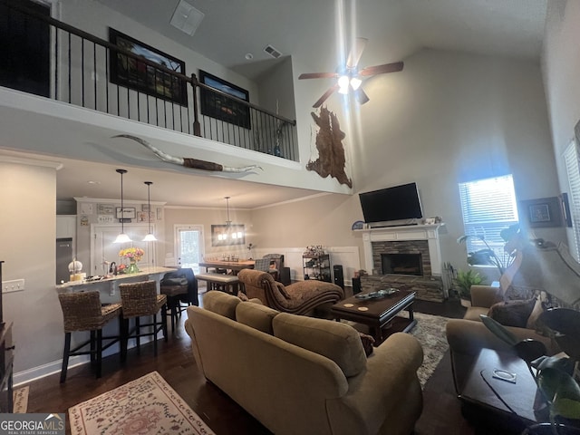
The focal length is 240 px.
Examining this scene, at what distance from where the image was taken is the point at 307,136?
5.43 metres

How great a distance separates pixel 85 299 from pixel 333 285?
3522 millimetres

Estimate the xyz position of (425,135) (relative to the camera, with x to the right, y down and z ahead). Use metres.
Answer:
(3.08, -1.86, 5.38)

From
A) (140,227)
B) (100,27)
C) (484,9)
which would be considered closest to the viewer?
(484,9)

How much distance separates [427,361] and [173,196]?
5.72 metres

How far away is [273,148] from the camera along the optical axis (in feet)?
19.0

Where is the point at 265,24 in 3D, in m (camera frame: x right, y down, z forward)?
(-0.48, -3.72, 4.55)

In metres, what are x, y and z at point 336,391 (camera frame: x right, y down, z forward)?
(0.24, 0.91, 1.24)

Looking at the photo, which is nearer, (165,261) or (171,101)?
(171,101)

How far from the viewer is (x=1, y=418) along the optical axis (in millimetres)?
1426

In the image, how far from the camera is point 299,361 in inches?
54.4

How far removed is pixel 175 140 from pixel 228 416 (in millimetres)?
3206

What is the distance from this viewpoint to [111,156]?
8.95ft

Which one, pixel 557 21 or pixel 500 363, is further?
pixel 557 21

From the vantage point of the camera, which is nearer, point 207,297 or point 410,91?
point 207,297

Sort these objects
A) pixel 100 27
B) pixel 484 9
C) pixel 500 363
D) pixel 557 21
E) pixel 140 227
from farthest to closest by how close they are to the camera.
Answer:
pixel 140 227 > pixel 100 27 > pixel 484 9 > pixel 557 21 > pixel 500 363

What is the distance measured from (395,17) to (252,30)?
277 centimetres

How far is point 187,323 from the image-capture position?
8.52 ft

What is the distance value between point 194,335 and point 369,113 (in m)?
6.35

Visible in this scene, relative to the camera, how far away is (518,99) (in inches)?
166

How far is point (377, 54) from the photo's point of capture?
557 centimetres

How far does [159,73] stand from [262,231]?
5497mm

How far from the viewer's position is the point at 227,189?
5.25 meters
